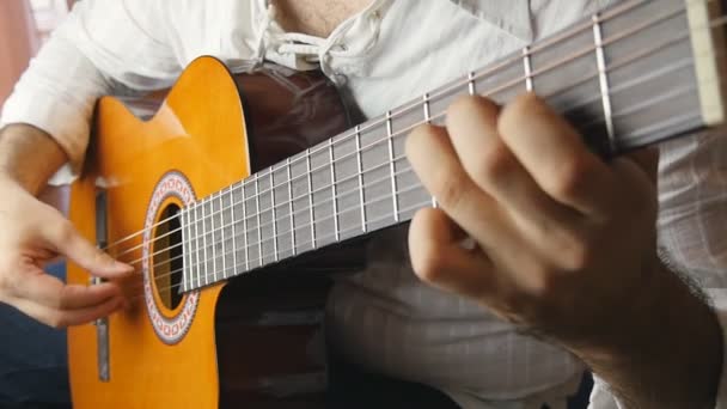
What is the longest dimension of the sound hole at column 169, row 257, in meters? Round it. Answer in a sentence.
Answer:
My estimate is 0.09 m.
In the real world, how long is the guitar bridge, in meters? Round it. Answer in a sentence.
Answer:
I'd guess 0.18 m.
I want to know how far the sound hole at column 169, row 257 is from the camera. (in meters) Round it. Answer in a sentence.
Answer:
The camera is 0.89 m from the sound hole at column 169, row 257.
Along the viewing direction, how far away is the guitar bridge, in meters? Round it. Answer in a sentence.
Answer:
The camera is 1.00 m from the guitar bridge.
